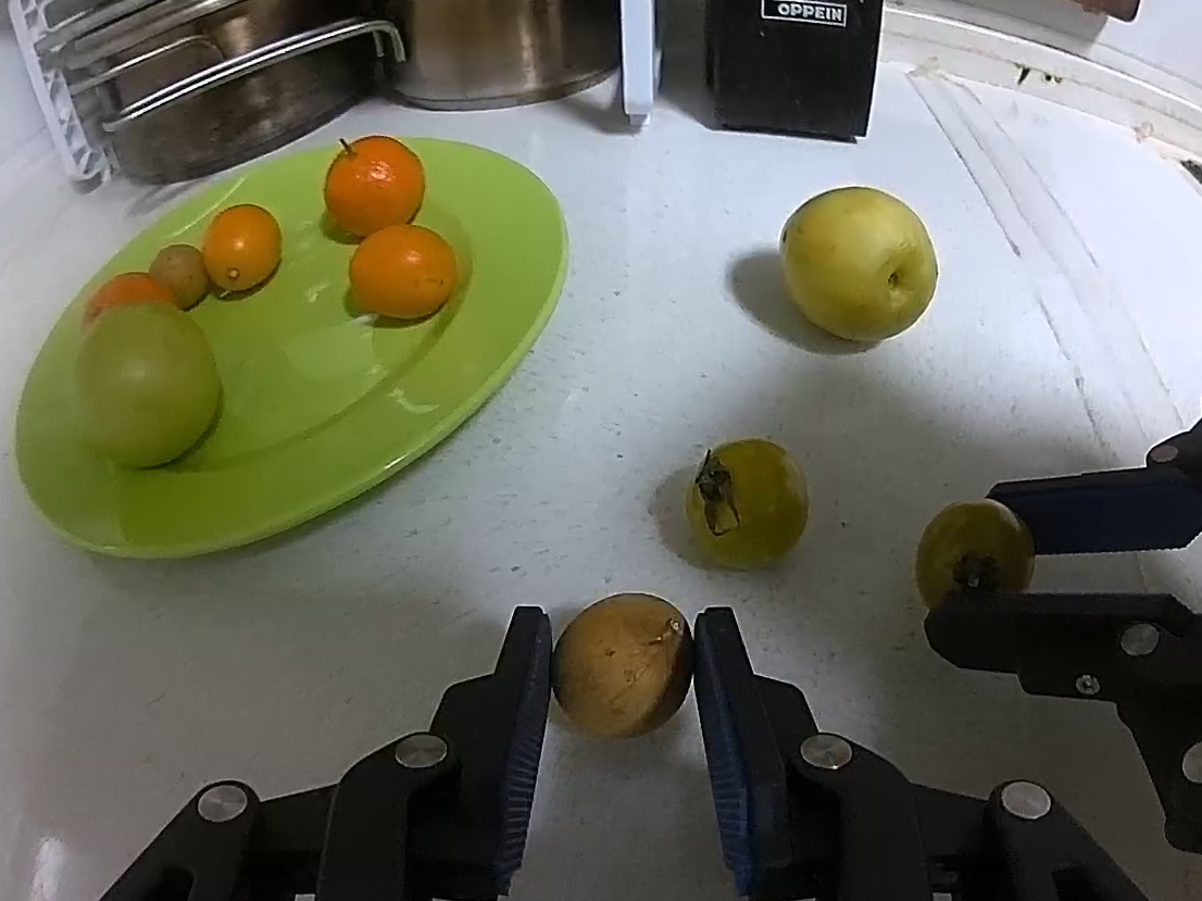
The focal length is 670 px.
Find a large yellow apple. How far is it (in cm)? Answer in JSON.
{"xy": [859, 263], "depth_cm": 17.9}
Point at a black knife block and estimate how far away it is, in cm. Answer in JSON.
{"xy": [789, 72], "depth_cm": 28.4}
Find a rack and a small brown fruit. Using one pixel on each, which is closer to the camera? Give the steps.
Rack: pixel (304, 46), depth ≈ 27.5 cm
Small brown fruit: pixel (622, 665), depth ≈ 10.9 cm
Comparison: 10.9 < 27.5
Closer: small brown fruit
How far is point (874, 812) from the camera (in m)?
0.066
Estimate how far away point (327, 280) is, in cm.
22.9
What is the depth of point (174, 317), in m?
0.162
